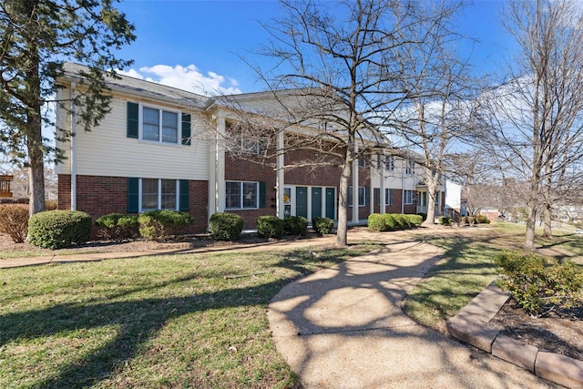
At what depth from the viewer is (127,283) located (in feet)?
16.0

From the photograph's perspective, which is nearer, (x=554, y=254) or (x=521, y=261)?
(x=521, y=261)

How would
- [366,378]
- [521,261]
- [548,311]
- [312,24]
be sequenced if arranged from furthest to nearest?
[312,24] > [521,261] > [548,311] > [366,378]

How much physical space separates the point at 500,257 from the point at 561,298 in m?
1.04

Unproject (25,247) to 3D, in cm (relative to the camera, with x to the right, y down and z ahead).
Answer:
(-751, 149, 791)

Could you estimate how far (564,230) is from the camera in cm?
2031

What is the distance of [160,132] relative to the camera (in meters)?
11.0

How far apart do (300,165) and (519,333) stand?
6.53 m

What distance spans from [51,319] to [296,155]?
41.0 feet

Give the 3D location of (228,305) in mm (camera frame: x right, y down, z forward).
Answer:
(-920, 1616, 4066)

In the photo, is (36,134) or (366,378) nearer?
(366,378)

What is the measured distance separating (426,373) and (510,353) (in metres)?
0.97

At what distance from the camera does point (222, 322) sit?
11.5 feet

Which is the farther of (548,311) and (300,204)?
(300,204)

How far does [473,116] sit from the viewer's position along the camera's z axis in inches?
293

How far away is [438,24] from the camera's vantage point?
6.98 m

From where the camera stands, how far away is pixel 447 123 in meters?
7.60

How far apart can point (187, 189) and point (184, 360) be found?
956cm

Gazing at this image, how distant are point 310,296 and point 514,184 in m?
9.05

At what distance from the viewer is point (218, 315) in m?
3.71

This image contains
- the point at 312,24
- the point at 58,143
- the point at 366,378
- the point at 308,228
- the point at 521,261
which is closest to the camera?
the point at 366,378

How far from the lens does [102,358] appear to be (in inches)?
106

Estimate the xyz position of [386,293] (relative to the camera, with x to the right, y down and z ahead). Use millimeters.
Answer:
(1634, 1704, 4801)
